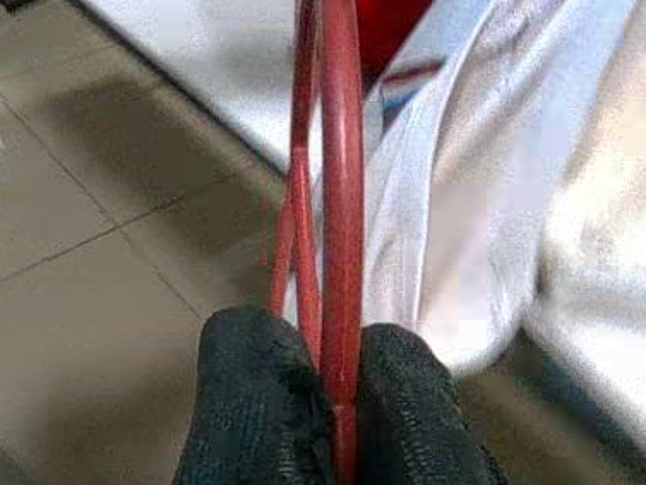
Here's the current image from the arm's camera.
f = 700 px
range to the surface at <610, 311> (centimeters) ... 30.6
deeper of the surface at <221, 95> and the surface at <516, 357> ... surface at <221, 95>
the surface at <559, 345> distance from lens (centimeters) ... 29.3
direct distance the surface at <221, 95>–the surface at <331, 19> (centimeters) ... 38.0
depth of the surface at <206, 477> (centimeters) ... 6.2
straight-line distance the surface at <610, 311> to the surface at <516, 357> (centimeters) ... 4.4
the surface at <331, 19> camera range (centimeters) ... 8.5
distance the surface at <206, 477> to the surface at <559, 345> (centimeters) ... 25.6
